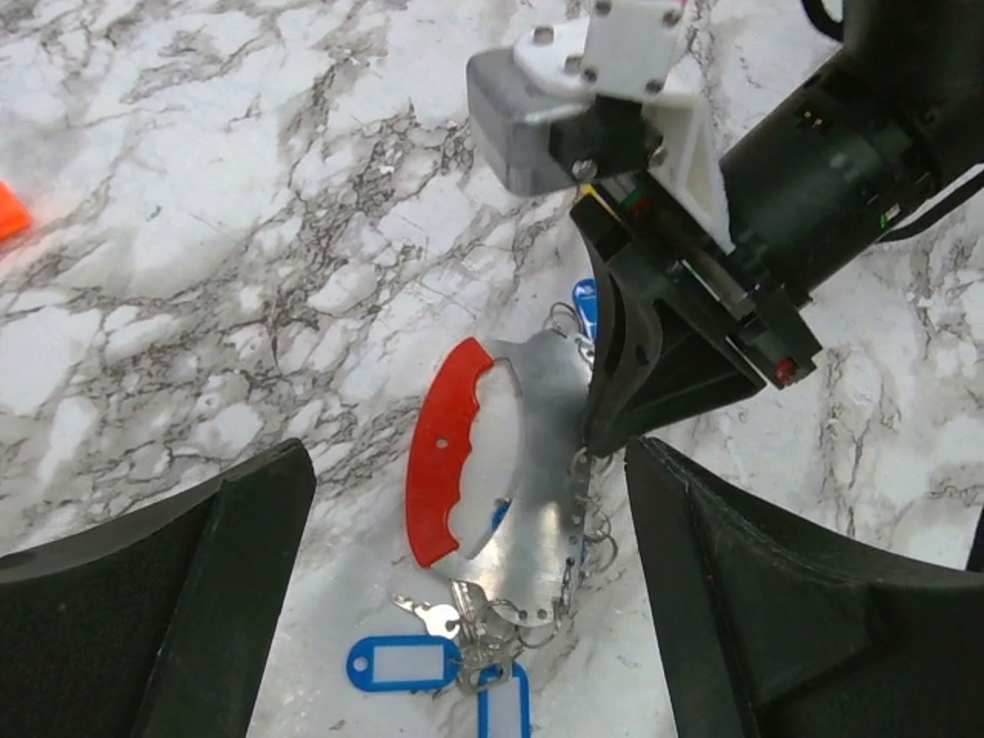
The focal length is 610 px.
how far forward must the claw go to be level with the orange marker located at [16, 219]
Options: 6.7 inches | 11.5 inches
6.7 inches

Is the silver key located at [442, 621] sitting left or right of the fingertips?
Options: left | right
left

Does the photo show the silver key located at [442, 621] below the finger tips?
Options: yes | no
yes

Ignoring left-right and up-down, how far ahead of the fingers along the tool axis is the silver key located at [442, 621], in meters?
0.008 meters

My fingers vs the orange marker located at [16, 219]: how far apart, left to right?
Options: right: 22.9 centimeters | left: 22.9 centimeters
left: 22.9 centimeters

